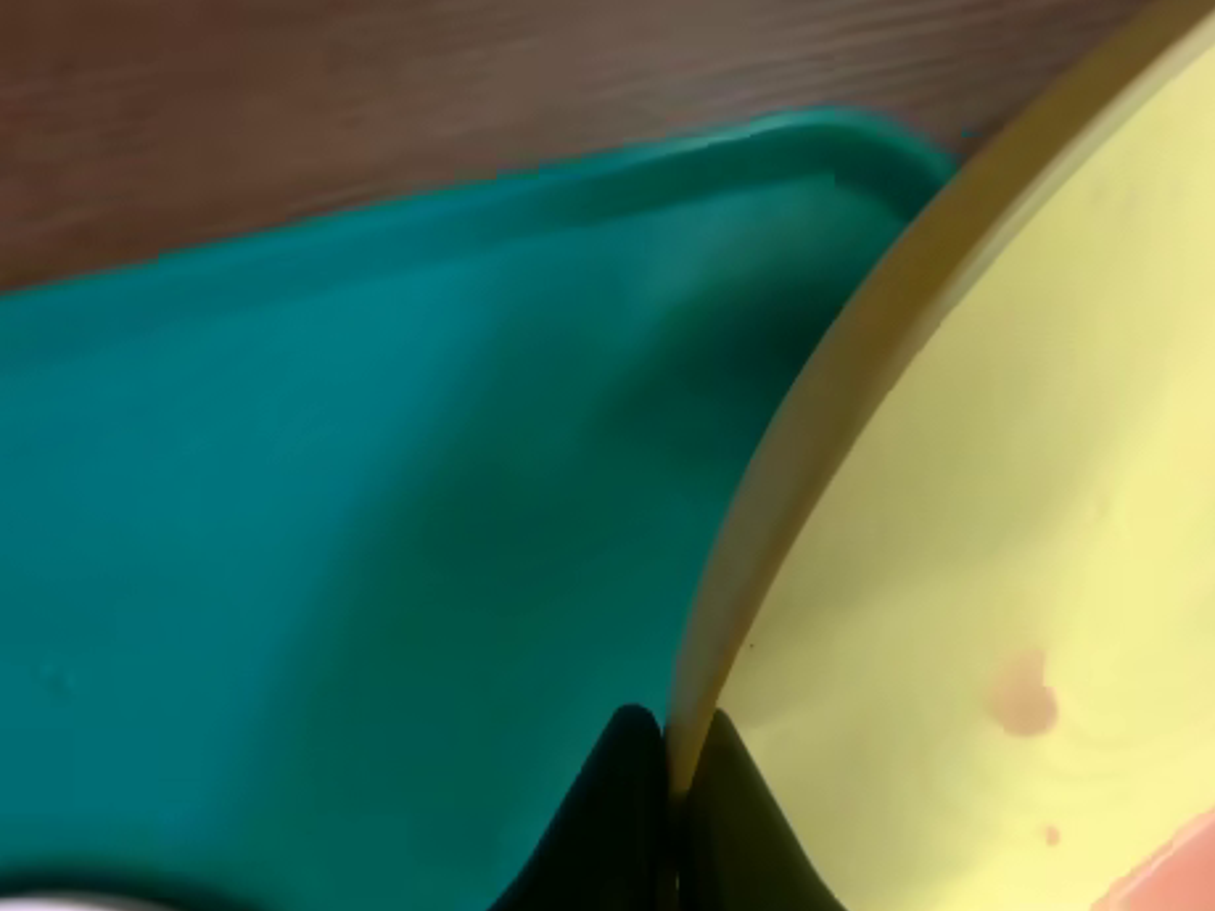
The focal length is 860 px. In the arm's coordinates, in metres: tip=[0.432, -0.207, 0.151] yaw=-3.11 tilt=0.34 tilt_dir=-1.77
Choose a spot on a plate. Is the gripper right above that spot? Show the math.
Plate: at (1142, 471)
Where the gripper would land: (624, 500)
Offset right in the image ≈ 0.053 m
Offset up in the image ≈ 0.031 m
Image right, in the arm's axes = (cos(yaw), sin(yaw)) = (cos(-3.11), sin(-3.11)) = (-1.000, -0.032)
Image up, in the arm's axes = (-sin(yaw), cos(yaw)) = (0.032, -1.000)
Move = offset right × image right + offset up × image up = 0.053 × (-1.000, -0.032) + 0.031 × (0.032, -1.000) = (-0.052, -0.033) m
New position = tip + move = (0.432, -0.207) + (-0.052, -0.033) = (0.380, -0.240) m
Distance to move = √((-0.052)² + (-0.033)²) = 0.062 m
Lined up (within 0.02 m)? 0.062 ≥ 0.02, so no
